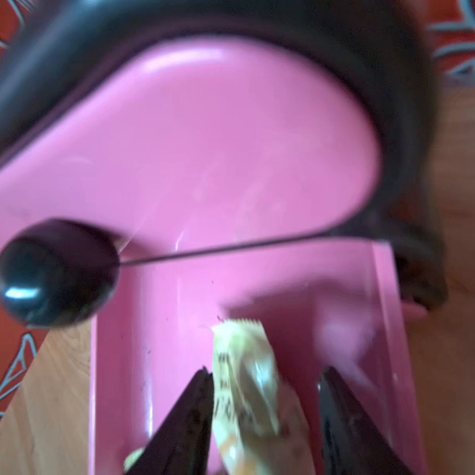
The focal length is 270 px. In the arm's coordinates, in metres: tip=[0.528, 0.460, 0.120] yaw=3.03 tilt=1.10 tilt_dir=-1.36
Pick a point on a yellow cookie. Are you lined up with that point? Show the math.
Yellow cookie: at (246, 382)
Spot straight below the gripper: (287, 386)
Offset right in the picture ≈ -0.014 m
Offset up in the picture ≈ 0.000 m
Picture right, in the arm's axes = (cos(yaw), sin(yaw)) = (cos(3.03), sin(3.03)) = (-0.994, 0.111)
Picture up, in the arm's axes = (-sin(yaw), cos(yaw)) = (-0.111, -0.994)
Move = offset right · picture right + offset up · picture up = -0.014 · (-0.994, 0.111) + 0.000 · (-0.111, -0.994) = (0.014, -0.002) m
New position = tip + move = (0.528, 0.460) + (0.014, -0.002) = (0.542, 0.458) m
Distance to move = √(0.014² + (-0.002)²) = 0.014 m
Lined up (within 0.02 m)? 0.014 < 0.02, so yes
